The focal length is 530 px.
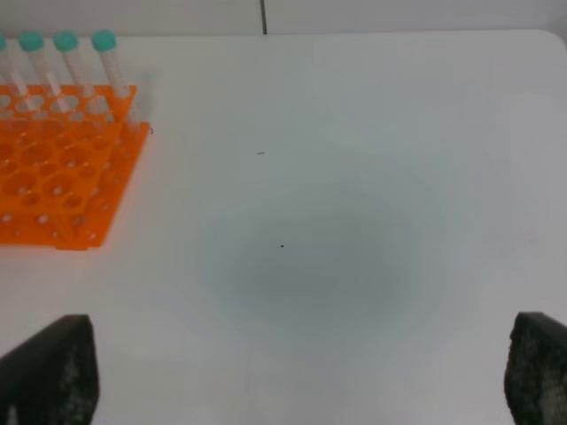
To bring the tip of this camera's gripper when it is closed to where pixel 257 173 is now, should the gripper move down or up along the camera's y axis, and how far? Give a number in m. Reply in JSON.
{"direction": "up", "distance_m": 0.075}

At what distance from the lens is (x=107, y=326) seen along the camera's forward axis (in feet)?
1.414

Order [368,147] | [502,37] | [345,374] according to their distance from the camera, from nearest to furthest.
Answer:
1. [345,374]
2. [368,147]
3. [502,37]

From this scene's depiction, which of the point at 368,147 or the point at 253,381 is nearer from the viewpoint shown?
the point at 253,381

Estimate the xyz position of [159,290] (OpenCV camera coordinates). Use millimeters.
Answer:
(-103, 63, 452)

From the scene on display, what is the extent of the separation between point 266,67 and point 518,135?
30.7cm

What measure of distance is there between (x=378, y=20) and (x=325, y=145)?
0.800 feet

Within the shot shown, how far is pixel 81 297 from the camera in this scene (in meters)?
0.452

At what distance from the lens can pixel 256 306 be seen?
43.6cm

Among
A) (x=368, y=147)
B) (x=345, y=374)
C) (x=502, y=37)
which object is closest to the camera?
(x=345, y=374)

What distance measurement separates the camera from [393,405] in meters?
0.377

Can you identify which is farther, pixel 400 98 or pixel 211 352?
pixel 400 98

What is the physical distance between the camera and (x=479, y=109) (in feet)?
1.960

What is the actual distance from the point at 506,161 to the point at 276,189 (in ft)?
0.759

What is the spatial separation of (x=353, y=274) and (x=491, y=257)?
11.9 centimetres

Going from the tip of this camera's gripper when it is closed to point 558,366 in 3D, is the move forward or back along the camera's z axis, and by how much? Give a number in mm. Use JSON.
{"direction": "back", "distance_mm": 21}

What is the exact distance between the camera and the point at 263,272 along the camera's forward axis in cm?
46.0

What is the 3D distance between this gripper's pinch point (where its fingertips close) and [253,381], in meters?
0.289

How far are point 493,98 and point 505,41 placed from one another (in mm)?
130

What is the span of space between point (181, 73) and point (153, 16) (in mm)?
109

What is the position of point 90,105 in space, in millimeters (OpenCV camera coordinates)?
(-185, -107, 523)

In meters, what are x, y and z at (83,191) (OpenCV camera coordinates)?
(-0.171, -0.021, 0.463)

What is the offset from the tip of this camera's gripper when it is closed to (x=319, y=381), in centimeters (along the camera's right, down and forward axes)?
(2.3, 9.0, 27.1)

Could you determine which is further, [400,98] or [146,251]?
[400,98]

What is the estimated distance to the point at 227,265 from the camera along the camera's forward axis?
0.467 m

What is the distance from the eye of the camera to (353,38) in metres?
0.712

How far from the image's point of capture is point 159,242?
488mm
